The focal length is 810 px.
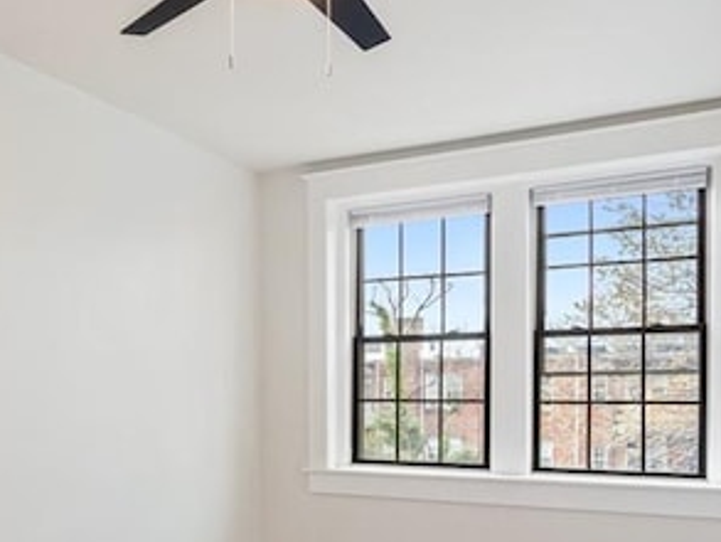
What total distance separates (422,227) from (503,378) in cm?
105

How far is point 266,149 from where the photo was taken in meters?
4.73

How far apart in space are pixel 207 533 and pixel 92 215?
1.94 metres

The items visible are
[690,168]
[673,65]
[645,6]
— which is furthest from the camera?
[690,168]

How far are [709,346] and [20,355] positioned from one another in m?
3.31

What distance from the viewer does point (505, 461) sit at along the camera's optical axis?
14.8ft

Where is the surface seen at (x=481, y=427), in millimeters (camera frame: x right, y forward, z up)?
(673, 4707, -904)

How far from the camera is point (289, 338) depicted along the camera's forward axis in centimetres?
505

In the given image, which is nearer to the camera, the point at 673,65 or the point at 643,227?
the point at 673,65

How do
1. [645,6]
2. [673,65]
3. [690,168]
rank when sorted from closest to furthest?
[645,6] → [673,65] → [690,168]

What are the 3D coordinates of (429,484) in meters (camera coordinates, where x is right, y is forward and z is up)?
(0.38, 4.58, -1.21)

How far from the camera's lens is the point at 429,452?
15.8 ft

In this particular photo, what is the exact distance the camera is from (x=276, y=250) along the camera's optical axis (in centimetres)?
515

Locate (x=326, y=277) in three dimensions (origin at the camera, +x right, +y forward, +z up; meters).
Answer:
(-0.23, 5.00, -0.05)

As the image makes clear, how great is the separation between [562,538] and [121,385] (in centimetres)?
243

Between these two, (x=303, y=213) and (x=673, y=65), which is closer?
(x=673, y=65)

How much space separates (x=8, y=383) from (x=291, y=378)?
2.14m

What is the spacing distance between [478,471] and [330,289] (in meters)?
1.39

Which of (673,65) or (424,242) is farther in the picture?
(424,242)

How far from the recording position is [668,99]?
423 cm

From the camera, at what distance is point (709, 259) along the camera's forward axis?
4413mm

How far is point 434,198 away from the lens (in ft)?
16.2

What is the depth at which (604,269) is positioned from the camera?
4619 mm
